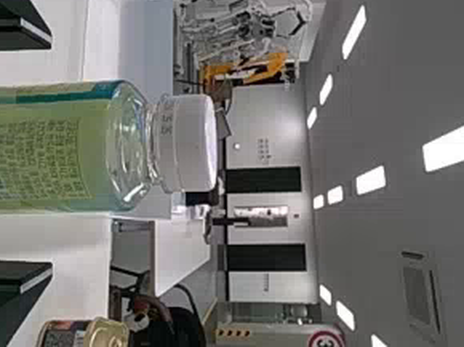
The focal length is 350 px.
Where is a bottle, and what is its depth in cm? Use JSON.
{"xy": [60, 147], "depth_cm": 12.3}
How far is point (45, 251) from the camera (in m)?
0.326
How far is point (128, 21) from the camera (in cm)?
52.2
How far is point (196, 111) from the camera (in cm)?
13.0
